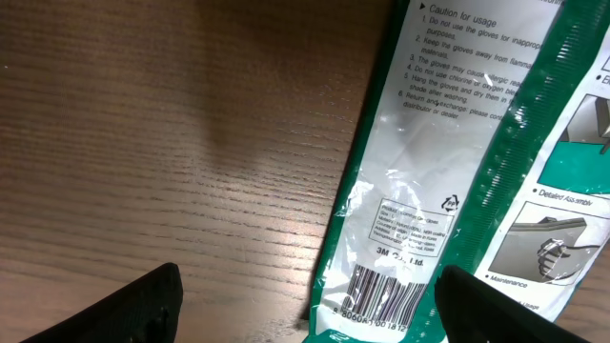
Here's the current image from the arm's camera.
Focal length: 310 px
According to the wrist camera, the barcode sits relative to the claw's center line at 0.051m down.
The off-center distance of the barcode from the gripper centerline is 0.038m to the right.
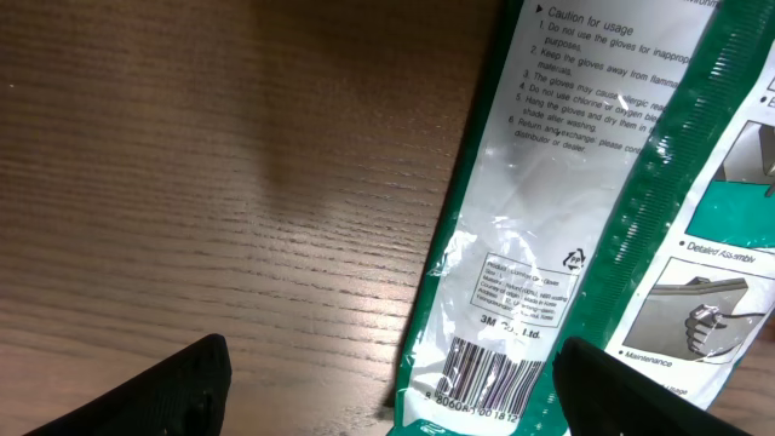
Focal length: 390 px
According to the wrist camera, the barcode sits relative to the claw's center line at 0.052m down.
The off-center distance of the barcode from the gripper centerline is 0.039m to the right.
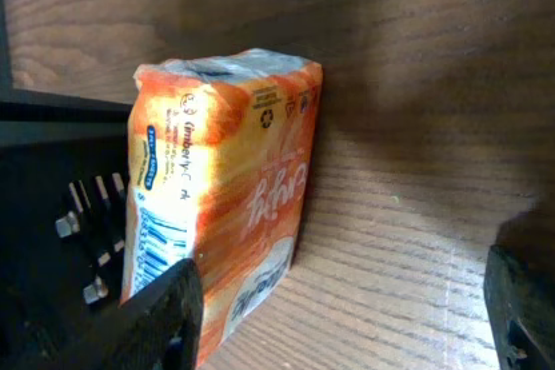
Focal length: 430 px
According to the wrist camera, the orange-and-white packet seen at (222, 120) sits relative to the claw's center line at 0.037m up.
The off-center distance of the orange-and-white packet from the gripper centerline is 0.022m to the left.
